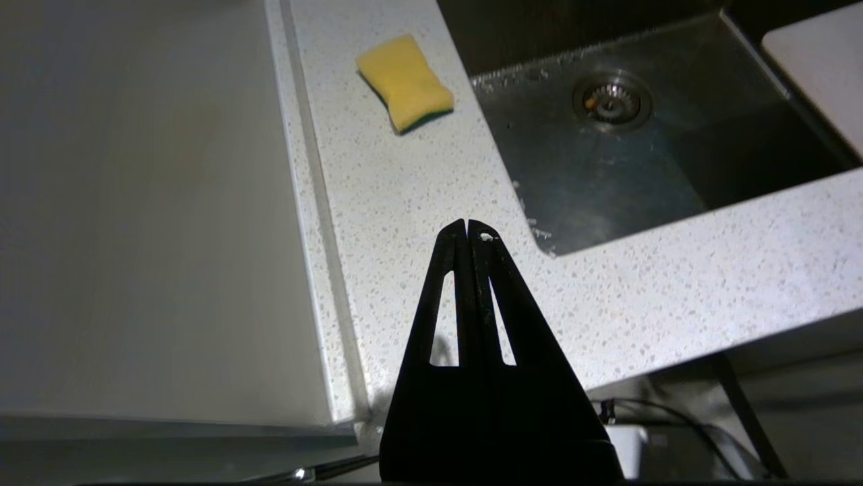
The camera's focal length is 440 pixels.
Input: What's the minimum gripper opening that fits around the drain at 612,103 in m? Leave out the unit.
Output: 0.116
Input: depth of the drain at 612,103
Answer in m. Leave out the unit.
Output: 0.673
